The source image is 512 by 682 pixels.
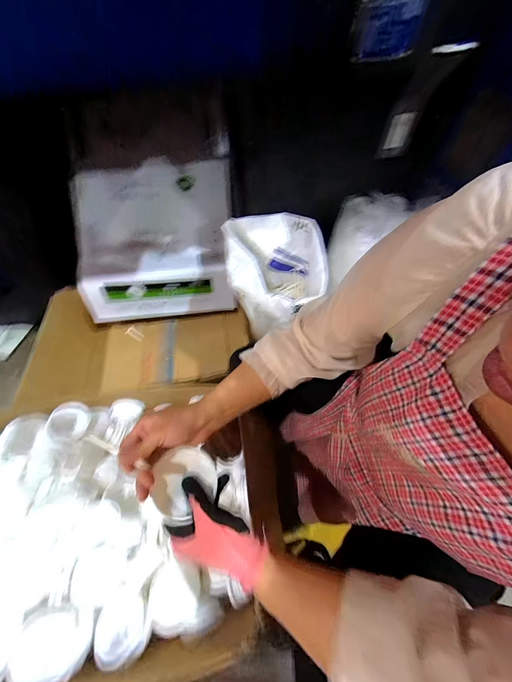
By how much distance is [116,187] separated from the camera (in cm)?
84.0

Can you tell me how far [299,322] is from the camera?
0.387 meters

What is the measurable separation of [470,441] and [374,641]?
0.216 metres

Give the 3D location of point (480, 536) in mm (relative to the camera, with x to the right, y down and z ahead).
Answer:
(197, 172, 205)

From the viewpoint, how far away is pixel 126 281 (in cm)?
89.5

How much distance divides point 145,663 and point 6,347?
1.182m

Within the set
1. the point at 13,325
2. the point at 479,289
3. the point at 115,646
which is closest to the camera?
the point at 479,289

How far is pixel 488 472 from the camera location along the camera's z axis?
18.3 centimetres

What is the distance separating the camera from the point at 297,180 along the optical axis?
74.5 centimetres

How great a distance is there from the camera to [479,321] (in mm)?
175

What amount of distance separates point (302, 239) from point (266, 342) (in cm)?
52.9

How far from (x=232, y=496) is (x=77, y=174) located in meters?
1.139

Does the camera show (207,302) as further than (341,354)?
Yes

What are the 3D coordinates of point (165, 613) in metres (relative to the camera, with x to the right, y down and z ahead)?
(-0.163, 0.491, 0.421)

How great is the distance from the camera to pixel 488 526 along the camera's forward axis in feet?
0.655

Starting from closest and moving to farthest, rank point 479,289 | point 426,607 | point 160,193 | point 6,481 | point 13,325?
point 479,289
point 426,607
point 6,481
point 160,193
point 13,325

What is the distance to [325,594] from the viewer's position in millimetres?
251

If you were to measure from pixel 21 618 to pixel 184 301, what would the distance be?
881 millimetres

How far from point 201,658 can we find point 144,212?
1187 millimetres

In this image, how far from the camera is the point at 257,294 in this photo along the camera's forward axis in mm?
636

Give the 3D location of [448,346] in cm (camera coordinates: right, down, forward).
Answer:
(16.1, 0.5, 19.6)

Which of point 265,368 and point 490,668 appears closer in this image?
point 490,668
